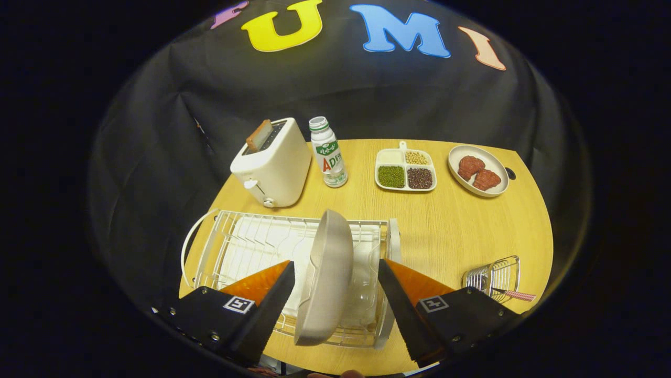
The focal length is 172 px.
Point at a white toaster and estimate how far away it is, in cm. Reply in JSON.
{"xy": [272, 163], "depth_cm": 31.3}
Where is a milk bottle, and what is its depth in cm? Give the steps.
Location: (328, 152)
Endpoints: (314, 156), (339, 148)
Size in the image = √((339 - 314)² + (156 - 148)²) = 26 px
Actual size ≈ 5.4 cm
Distance from the camera = focal length · actual size / size in the image = 172 · 5.4 / 26 = 35.7 cm
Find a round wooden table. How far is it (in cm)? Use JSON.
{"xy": [461, 225], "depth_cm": 29.6}
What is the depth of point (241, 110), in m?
0.528
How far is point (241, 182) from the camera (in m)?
0.328
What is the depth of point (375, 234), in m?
0.315
